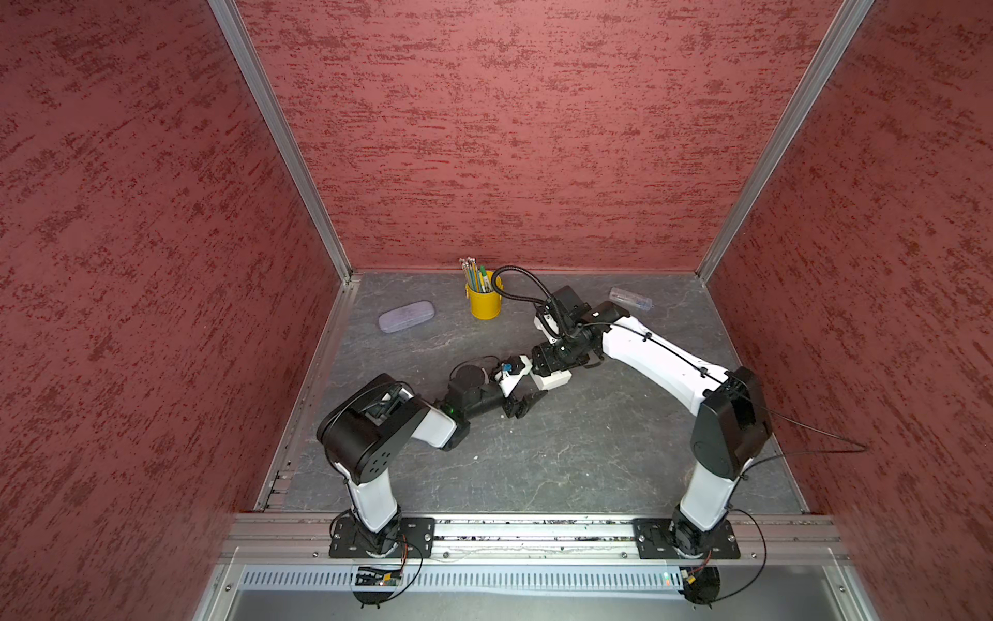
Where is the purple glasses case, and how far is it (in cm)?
(396, 318), 107.4 cm
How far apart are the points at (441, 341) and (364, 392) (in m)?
0.534
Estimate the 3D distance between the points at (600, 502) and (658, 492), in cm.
13.2
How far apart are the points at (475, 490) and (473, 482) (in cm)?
1.7
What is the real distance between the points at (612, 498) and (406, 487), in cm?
45.1
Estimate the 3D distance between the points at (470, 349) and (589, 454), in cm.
41.2
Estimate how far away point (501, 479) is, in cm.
83.2
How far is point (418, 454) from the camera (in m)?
0.864
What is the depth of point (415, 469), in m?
0.846
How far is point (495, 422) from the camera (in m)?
0.915
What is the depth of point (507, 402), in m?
0.809
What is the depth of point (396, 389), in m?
0.563
